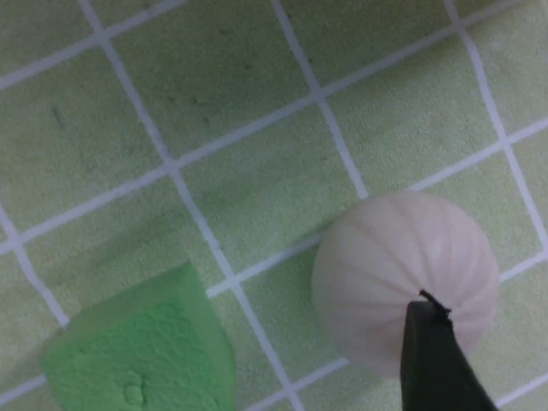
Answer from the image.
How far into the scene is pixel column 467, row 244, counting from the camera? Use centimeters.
~13.4cm.

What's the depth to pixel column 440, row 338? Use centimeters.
~9.7cm.

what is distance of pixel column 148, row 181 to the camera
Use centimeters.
~15.3cm.

